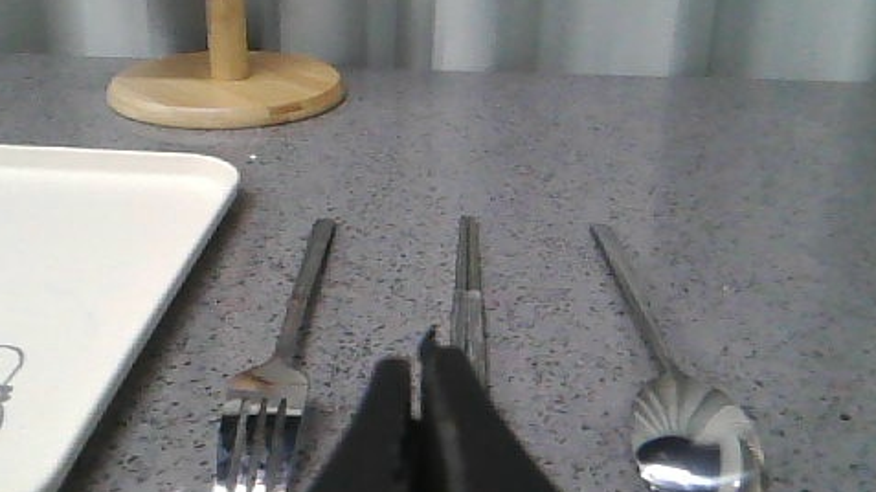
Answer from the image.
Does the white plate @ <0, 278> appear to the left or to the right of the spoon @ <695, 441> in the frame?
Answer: left
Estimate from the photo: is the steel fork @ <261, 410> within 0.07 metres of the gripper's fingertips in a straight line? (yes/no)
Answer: no
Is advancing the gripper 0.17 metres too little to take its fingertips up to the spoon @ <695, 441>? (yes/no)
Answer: no
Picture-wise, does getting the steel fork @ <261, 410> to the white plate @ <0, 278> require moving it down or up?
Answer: up
